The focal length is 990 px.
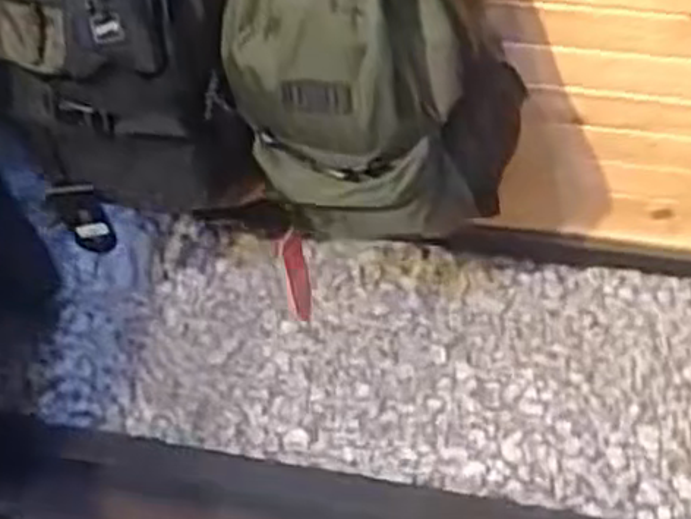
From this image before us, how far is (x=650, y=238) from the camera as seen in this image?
4.810 feet

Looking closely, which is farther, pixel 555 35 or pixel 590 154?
pixel 590 154

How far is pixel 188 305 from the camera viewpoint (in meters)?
1.651

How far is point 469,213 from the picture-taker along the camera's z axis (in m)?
1.207

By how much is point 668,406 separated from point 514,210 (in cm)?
36.4

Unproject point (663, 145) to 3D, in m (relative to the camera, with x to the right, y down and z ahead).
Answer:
(0.437, -0.155, 1.326)

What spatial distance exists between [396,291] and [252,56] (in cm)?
59.9

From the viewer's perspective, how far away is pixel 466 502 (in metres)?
1.384

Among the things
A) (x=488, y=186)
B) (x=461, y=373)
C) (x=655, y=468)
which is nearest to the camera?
(x=488, y=186)

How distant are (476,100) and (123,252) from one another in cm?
75.7

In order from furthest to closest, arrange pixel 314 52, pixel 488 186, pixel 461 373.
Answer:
pixel 461 373 > pixel 488 186 > pixel 314 52

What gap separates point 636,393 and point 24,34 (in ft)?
3.096

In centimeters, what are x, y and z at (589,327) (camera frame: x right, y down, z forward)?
(37.0, 10.4, 149.0)

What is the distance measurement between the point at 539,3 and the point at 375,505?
0.726m

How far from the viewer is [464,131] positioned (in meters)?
1.135

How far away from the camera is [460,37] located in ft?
3.527

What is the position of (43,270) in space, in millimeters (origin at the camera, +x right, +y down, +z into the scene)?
(-485, 16, 1653)

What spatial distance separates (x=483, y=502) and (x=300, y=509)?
0.264 meters

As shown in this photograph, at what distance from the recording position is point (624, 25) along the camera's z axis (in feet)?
3.831

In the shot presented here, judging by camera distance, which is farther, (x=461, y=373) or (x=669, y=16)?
(x=461, y=373)

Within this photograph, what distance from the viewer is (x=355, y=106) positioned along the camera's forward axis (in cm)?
106.6

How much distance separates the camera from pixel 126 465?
1.488 m

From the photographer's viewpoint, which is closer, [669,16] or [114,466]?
[669,16]
